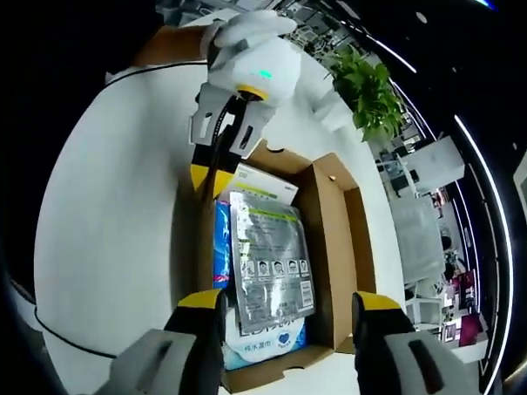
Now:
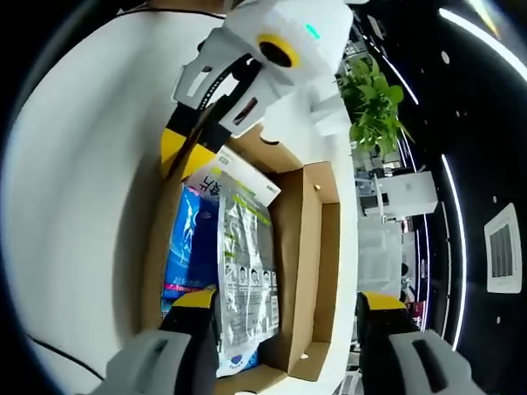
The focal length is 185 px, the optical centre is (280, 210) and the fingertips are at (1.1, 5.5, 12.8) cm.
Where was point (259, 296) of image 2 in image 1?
[284, 283]
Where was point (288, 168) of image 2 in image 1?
[300, 168]
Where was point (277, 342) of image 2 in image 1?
[318, 320]
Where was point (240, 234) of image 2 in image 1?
[257, 236]
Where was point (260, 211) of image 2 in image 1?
[281, 210]
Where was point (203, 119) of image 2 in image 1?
[218, 148]
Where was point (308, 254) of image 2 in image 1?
[335, 239]
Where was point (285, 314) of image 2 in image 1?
[322, 295]
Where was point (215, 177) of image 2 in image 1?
[240, 189]
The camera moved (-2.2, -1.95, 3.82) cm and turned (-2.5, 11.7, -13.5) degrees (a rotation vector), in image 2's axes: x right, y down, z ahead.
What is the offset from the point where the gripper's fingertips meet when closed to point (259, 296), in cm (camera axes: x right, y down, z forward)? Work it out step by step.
In image 1: (284, 283)
Lens distortion: too large to triangulate
Depth by eye ~ 18.2 cm
Right of the camera ~ -2.3 cm
Down from the camera ~ 9.1 cm
Offset = (right, down, depth) - fingertips = (-2.3, 9.1, 18.2) - (1.1, 5.5, 12.8) = (-3.4, 3.6, 5.4) cm
Between the fingers? no
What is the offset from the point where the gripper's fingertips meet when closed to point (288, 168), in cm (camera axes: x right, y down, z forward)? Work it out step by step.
In image 1: (300, 168)
Lens distortion: small
Corrected for the turn = (300, 168) rotated by (2.5, -11.7, 13.5) degrees = (273, 161)
Shift in x = 273 - 288 = -15 px
Pixels from centre = 273 - 280 = -7 px
Depth = (focal length * move right - pixels from centre * move ahead) / shift = (185 * (-2.2) - (-7) * 3.82) / (-15) = (-407 - (-26.74)) / (-15) = -380.26 / (-15) = 25.4 cm
Right of the camera ~ 1.2 cm
Down from the camera ~ -5.9 cm
Offset = (right, down, depth) - fingertips = (1.2, -5.9, 25.4) - (1.1, 5.5, 12.8) = (0.1, -11.4, 12.6) cm
Between the fingers? no
